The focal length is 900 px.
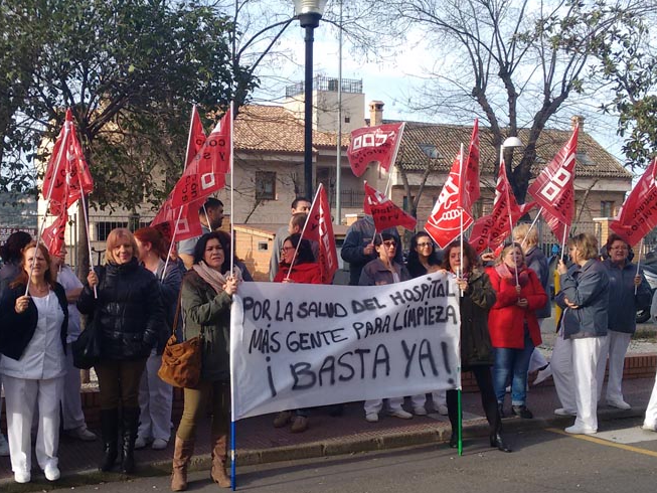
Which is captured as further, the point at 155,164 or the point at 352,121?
the point at 352,121

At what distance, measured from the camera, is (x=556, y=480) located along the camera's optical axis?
6668mm

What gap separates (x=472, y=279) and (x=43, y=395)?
3.55 meters

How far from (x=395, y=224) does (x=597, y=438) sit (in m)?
2.89

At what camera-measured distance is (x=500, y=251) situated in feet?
28.8

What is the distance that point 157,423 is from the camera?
737 cm

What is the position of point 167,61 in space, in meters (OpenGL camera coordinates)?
(-2.28, 2.61, -12.72)

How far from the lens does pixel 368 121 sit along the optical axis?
48696mm

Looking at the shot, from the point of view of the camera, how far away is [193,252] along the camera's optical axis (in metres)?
6.72

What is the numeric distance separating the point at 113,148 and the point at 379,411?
7083mm

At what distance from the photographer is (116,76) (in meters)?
12.7

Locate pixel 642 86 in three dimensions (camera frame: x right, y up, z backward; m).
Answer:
(7.49, 3.83, -22.21)

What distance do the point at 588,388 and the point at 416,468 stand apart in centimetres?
208

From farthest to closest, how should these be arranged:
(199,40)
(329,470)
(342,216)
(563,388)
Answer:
(342,216) > (199,40) > (563,388) > (329,470)

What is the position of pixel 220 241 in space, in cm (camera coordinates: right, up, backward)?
(-79, 3, -659)

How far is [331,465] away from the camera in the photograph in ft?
23.3

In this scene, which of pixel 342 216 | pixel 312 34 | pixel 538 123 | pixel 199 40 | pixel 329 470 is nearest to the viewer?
pixel 329 470

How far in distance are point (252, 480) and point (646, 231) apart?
19.9ft

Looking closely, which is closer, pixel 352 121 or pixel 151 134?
pixel 151 134

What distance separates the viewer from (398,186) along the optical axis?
4481 cm

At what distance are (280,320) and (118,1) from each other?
283 inches

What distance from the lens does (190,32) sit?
41.7 feet

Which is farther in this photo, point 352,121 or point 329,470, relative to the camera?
point 352,121
